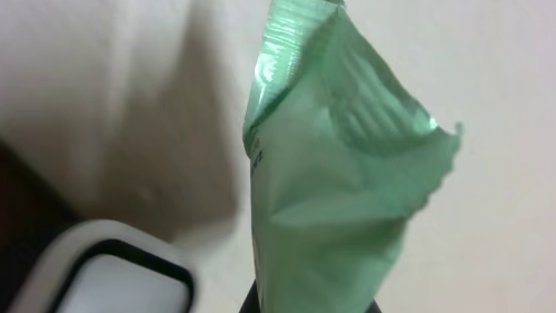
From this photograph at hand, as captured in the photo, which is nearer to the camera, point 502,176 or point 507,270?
point 502,176

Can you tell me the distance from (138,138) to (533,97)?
0.19 metres

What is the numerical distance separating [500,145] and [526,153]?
1.3 centimetres

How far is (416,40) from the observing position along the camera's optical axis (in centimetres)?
14.1

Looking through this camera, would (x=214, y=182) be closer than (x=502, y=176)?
No

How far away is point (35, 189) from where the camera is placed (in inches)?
8.74

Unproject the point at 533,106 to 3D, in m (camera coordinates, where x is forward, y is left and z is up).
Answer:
(0.149, -0.111, 0.022)

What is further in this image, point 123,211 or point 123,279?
point 123,211

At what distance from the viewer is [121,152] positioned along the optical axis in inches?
8.06

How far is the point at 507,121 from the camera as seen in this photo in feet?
0.51

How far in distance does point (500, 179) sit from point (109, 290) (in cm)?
18.7

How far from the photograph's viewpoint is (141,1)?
5.98 inches

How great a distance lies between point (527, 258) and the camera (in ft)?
0.67

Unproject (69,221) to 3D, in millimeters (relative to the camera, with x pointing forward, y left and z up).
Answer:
(236, 131, -41)

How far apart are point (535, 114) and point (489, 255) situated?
9.7cm

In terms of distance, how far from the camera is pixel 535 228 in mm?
189

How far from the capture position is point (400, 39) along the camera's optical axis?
0.14 meters

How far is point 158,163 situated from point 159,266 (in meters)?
0.06

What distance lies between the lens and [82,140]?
0.20m

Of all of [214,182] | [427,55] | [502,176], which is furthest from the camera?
[214,182]

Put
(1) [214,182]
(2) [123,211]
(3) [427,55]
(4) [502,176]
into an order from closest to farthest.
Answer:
(3) [427,55]
(4) [502,176]
(1) [214,182]
(2) [123,211]

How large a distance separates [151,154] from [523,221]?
0.21 m

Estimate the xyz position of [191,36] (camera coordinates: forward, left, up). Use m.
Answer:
(0.157, 0.037, 0.052)
